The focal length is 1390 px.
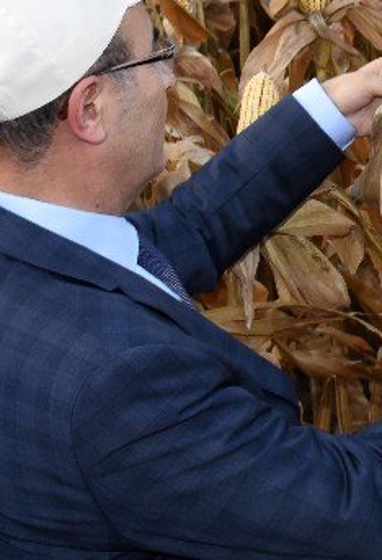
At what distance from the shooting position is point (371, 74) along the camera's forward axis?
2031mm

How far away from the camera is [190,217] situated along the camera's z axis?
2138 mm

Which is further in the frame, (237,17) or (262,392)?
(237,17)

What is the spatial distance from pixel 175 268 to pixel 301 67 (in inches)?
26.3

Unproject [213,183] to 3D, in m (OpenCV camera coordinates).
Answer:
(0.03, -0.15, 2.14)

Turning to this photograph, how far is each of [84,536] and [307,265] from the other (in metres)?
0.95

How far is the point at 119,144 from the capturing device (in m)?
1.65

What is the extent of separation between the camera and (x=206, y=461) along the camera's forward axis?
4.74 ft

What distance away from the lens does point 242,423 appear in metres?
1.47

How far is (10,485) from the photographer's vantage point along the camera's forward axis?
1.58m

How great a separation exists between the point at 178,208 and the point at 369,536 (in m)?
0.81

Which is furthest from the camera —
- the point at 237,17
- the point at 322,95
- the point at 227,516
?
the point at 237,17

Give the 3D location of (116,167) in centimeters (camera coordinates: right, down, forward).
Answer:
(-9, -13, 166)

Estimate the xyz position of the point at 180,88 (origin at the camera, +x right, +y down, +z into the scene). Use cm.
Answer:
(-2, -36, 263)

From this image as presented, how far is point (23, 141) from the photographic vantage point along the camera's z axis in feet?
5.29

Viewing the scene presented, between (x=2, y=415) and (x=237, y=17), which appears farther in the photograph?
(x=237, y=17)

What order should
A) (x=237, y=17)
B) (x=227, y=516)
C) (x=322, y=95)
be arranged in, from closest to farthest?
(x=227, y=516) → (x=322, y=95) → (x=237, y=17)

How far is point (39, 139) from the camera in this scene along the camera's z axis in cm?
161

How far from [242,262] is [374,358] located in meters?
0.57

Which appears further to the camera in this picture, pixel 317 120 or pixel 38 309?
pixel 317 120

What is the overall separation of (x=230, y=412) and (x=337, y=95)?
742 mm

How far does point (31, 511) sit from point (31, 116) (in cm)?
45

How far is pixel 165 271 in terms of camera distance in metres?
1.86
